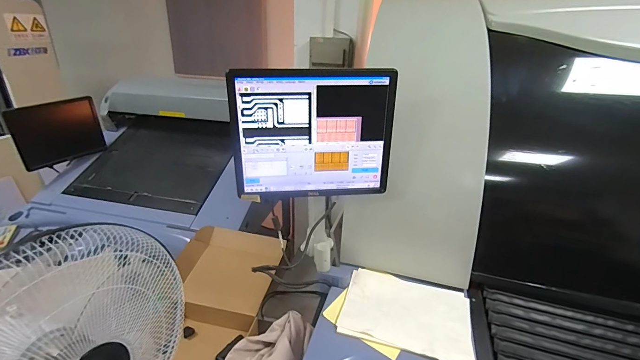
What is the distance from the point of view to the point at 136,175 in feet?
5.986

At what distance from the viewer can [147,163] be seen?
6.075 ft

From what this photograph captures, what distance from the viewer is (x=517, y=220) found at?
3.235ft

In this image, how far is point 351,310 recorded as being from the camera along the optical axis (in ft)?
2.723

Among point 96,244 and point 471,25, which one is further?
point 471,25

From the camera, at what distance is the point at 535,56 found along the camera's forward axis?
0.838 metres

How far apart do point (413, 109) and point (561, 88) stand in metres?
0.351

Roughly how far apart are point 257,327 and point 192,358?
0.210 meters

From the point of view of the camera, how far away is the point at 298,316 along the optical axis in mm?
1026

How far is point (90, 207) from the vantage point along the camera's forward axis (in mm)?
1551

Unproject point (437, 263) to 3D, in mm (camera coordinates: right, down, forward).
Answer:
(332, 237, 920)

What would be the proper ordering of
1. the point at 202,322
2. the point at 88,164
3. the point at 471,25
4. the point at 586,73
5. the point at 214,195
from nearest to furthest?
1. the point at 586,73
2. the point at 471,25
3. the point at 202,322
4. the point at 214,195
5. the point at 88,164

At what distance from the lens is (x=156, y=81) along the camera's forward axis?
78.43 inches

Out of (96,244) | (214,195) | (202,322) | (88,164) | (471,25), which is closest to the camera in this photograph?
(96,244)

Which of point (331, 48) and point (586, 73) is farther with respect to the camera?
point (331, 48)

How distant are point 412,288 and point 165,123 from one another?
1.634 meters

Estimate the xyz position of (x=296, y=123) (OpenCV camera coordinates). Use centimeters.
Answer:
(-5.3, -12.8, 73.1)

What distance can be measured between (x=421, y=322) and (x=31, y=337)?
30.70 inches

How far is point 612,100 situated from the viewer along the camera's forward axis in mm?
768

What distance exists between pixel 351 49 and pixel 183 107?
3.866 feet

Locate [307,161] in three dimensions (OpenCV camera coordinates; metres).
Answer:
(-0.030, -0.045, 0.772)

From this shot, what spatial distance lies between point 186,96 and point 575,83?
197.4 centimetres

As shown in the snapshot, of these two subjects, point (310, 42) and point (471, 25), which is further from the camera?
point (310, 42)
